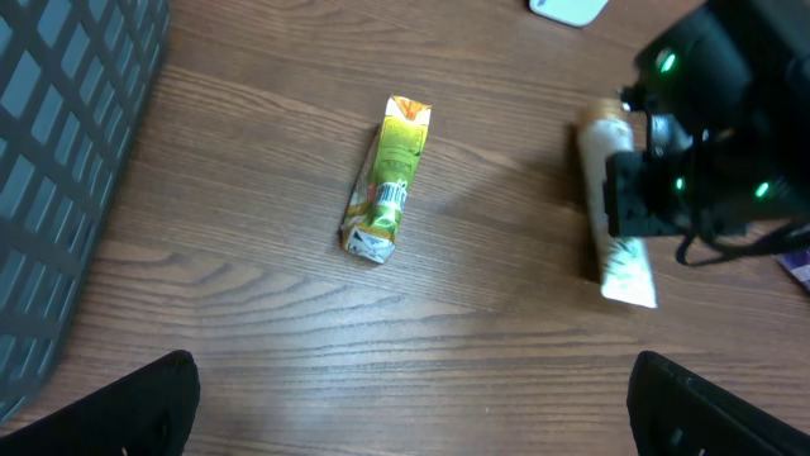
the green packet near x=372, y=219 horizontal side vs hand: left
sideways offset of the white tube near x=605, y=132 from fingertips: 20.7 cm right
gripper approach distance the white tube near x=605, y=132: 35.7 cm
the green packet distance to camera: 31.2 cm
